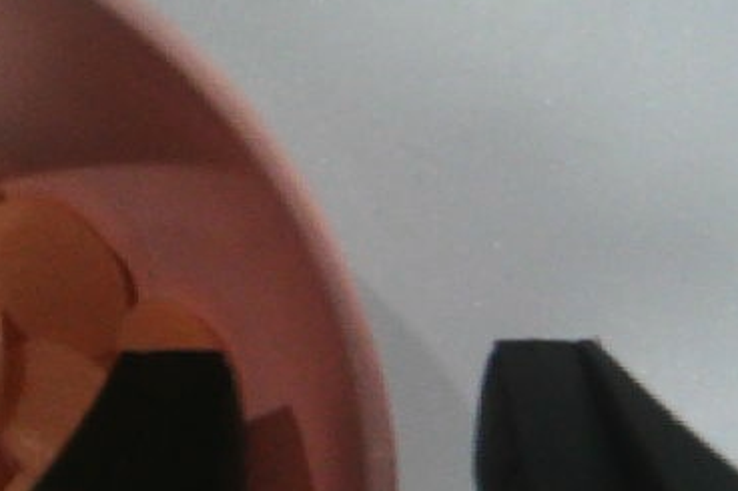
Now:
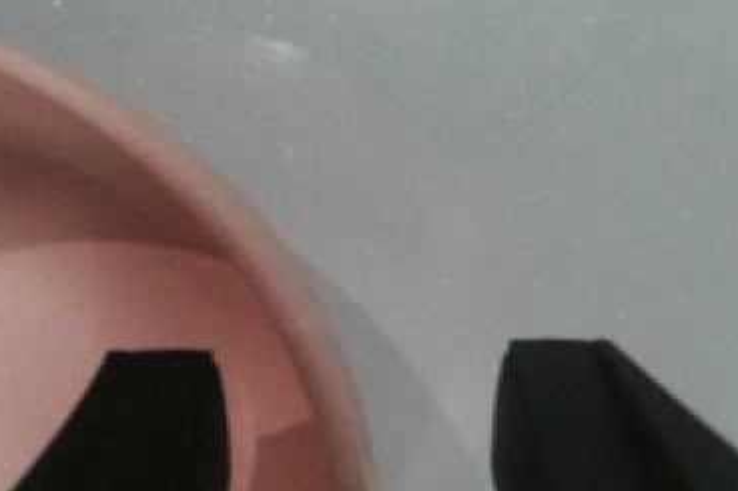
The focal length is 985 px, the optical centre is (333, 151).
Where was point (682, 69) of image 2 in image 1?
out of view
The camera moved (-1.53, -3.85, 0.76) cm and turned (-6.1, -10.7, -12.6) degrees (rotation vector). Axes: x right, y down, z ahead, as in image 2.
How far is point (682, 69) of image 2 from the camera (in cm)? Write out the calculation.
Same point in image 1: out of view, so can't triangulate
Estimated depth ≈ 14.7 cm
